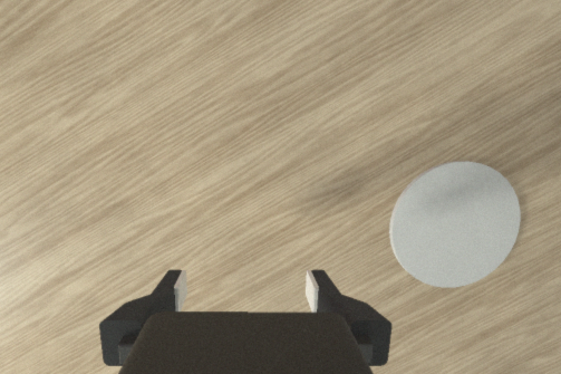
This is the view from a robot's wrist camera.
How far away from the fingertips is pixel 60,200? Roughly is fine. Say it as you would aloud.
Answer:
fourteen centimetres
The gripper must shift which way to line up with the coaster at pixel 454,223, left or right?
Answer:
right
How far forward, along the gripper's axis, is the coaster at pixel 454,223 from the tips of the jaws? Roughly is fine. Say it as you would aloud.
Answer:
five centimetres
